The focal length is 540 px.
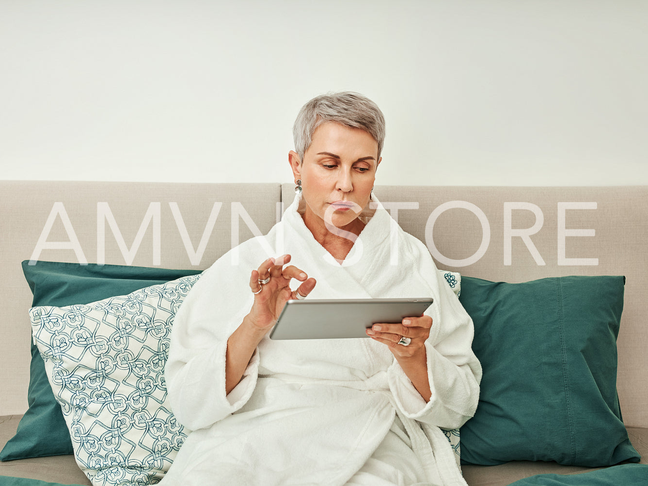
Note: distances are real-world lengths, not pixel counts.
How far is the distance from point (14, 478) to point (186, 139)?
46.8 inches

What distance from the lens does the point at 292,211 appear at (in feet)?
4.93

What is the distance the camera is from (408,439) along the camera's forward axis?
1375 millimetres

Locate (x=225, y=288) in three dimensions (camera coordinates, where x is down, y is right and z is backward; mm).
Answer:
(118, -259, -1400)

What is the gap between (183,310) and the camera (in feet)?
4.53

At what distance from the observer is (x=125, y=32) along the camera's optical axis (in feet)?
6.30

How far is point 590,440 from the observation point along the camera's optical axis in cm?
142

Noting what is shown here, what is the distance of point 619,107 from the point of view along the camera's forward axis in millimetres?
1966

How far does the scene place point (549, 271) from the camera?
5.88 ft

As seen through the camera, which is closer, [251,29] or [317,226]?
[317,226]

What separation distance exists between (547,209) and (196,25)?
1392mm

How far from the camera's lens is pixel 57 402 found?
1.48 m

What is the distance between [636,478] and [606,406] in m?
0.30

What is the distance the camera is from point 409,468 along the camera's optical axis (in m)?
1.28

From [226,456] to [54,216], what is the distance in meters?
1.01

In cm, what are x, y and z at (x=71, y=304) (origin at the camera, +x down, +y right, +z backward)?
(18, -73, -154)

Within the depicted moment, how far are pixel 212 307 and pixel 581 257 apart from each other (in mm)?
1225

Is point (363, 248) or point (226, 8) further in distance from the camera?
point (226, 8)

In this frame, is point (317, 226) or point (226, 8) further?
point (226, 8)

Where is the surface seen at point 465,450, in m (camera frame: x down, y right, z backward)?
(0.58, 0.39, -1.49)

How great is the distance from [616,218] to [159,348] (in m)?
1.50
